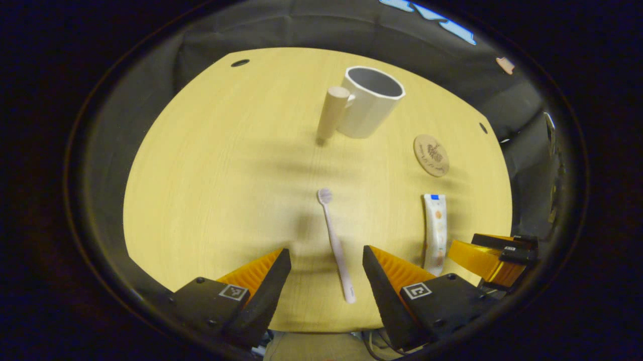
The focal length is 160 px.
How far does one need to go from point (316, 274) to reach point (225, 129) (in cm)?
27.7

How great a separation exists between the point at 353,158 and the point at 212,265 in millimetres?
270

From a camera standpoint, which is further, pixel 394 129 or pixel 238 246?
pixel 394 129

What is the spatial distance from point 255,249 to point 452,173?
38.3 centimetres

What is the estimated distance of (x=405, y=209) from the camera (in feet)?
0.706

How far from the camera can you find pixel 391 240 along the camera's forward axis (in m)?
0.199

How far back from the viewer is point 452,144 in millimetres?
278

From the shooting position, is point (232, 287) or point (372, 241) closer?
point (232, 287)

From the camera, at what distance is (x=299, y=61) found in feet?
0.945

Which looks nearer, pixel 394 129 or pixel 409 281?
pixel 409 281

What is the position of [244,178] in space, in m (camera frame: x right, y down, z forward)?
(-0.102, -0.007, 0.198)

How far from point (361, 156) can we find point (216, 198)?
218 mm

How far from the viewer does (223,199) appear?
0.186 meters

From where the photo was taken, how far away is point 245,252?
0.170 meters

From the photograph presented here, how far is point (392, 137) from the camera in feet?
0.819

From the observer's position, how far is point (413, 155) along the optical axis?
246 millimetres

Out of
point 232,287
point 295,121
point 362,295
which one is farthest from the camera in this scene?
point 295,121

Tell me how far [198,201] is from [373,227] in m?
0.249

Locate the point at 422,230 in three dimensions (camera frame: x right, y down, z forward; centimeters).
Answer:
(16.2, 8.6, 20.9)

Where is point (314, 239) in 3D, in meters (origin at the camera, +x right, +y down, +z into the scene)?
(-0.008, 0.079, 0.188)

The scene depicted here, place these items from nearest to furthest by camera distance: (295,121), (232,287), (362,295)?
(232,287)
(362,295)
(295,121)

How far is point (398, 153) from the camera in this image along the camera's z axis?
9.51 inches

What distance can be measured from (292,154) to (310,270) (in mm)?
177
